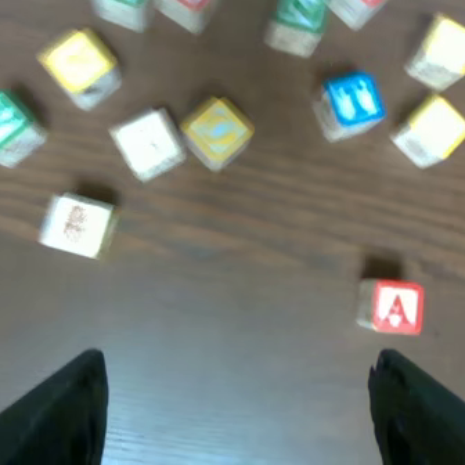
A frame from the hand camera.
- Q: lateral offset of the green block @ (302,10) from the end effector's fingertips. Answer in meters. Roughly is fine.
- 0.04 meters right
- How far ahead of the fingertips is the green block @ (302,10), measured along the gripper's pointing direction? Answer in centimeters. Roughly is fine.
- 25 centimeters
